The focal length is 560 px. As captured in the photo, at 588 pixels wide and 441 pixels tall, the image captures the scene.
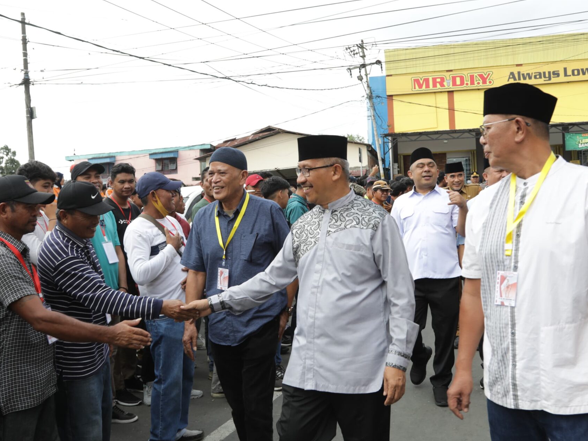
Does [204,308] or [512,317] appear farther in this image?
[204,308]

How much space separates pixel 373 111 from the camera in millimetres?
26688

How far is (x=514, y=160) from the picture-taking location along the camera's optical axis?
7.86ft

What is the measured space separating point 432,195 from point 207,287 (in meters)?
2.70

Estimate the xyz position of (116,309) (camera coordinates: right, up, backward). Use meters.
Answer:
(-1.01, -0.50, -3.17)

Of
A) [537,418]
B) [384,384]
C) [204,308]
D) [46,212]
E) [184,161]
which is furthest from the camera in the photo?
[184,161]

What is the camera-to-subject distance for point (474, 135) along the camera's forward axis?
2734cm

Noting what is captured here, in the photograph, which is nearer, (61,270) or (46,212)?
(61,270)

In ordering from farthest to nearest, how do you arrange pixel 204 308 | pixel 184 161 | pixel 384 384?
pixel 184 161
pixel 204 308
pixel 384 384

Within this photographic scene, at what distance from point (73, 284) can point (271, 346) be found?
126cm

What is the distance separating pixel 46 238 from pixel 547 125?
8.92 feet

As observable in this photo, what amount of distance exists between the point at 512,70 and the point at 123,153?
23641mm

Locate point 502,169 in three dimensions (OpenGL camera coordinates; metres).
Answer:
(0.91, 0.22, -2.46)

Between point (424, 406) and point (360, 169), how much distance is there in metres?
29.1

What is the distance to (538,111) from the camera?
2.35 meters

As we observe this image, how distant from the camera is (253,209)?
3791mm

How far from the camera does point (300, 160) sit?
10.1 ft

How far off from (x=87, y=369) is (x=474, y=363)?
4338mm

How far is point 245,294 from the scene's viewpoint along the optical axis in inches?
126

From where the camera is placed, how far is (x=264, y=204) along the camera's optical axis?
151 inches

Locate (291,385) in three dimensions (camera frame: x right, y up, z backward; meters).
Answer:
(-0.01, -0.85, -2.92)

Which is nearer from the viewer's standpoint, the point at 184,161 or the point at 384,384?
the point at 384,384

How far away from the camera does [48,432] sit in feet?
10.1
